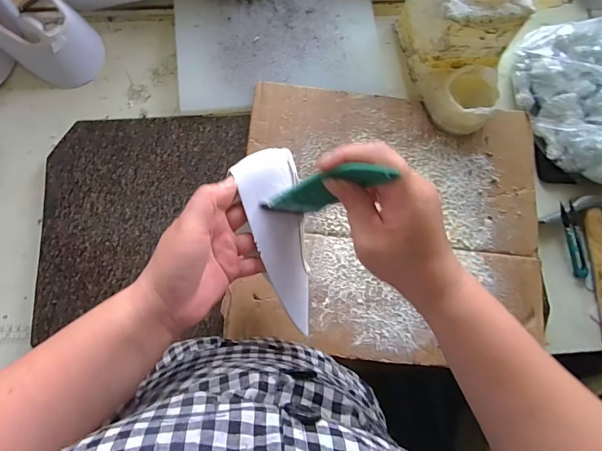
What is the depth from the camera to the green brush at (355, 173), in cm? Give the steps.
Edges: (270, 211), (383, 166)
True size across the view ≈ 9.7 cm
Size in the image = √((383 − 270)² + (211 − 166)²) = 122 px
Focal length ≈ 380 px
Depth = focal length × true size / size in the image = 380 × 9.7 / 122 = 30.2 cm
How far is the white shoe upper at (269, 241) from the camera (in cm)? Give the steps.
Edges: (245, 157), (308, 334)
True size across the view ≈ 17.7 cm
Size in the image = √((308 − 245)² + (334 − 157)²) = 188 px
Depth = focal length × true size / size in the image = 380 × 17.7 / 188 = 35.8 cm
